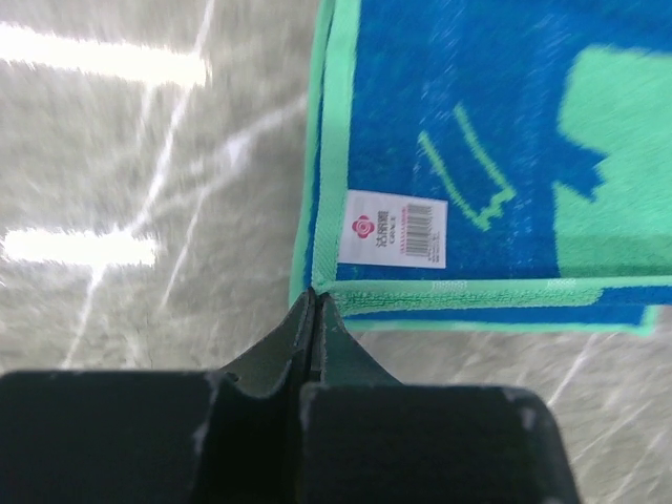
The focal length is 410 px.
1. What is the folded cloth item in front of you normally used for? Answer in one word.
Drying
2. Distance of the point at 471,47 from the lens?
19.2cm.
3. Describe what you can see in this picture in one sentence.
A dark gripper is at the edge of a folded blue and green towel with a white sticker on it, lying on a shiny grey marbled surface.
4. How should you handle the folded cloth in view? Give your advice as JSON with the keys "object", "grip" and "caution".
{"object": "folded cloth", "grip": "pinch the hemmed edge between the jaws", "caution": "move slowly so the folds stay in place"}
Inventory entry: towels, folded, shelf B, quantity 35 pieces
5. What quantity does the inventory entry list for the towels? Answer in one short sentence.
The entry lists 35 pieces.
